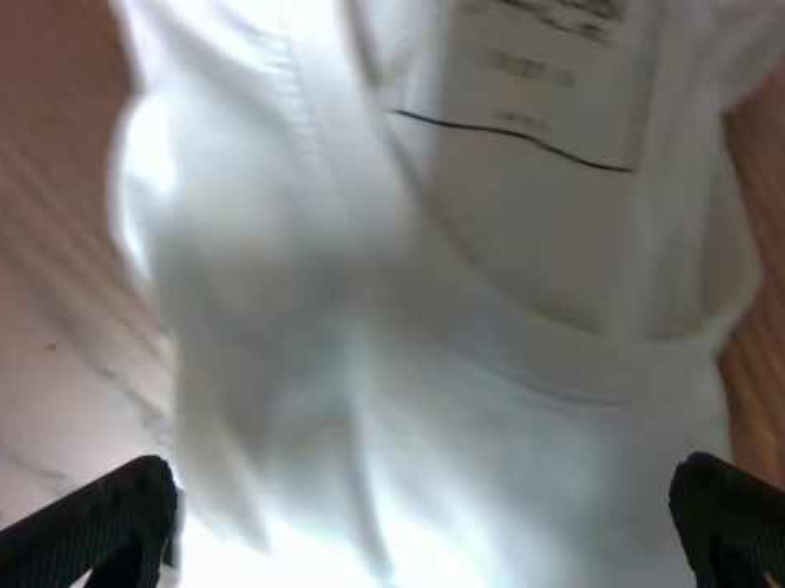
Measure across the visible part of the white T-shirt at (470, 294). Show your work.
True size ≈ 26.5 cm
Opposite edges: (149, 294), (753, 294)
Size in pixels = 753 − 149 = 604 px
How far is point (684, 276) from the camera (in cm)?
24.2
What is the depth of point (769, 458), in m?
0.267
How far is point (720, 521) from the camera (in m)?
0.082
